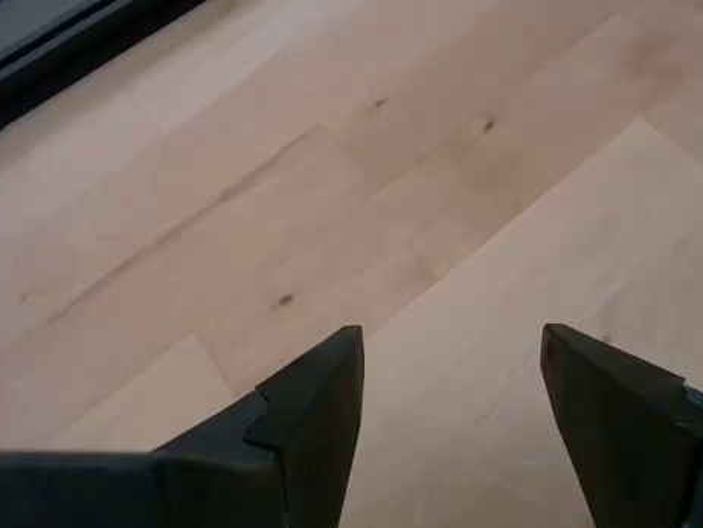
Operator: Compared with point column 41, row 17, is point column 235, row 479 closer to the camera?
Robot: yes
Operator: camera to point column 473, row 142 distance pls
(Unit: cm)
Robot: 20.7 centimetres
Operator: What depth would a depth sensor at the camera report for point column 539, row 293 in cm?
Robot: 17.5 centimetres
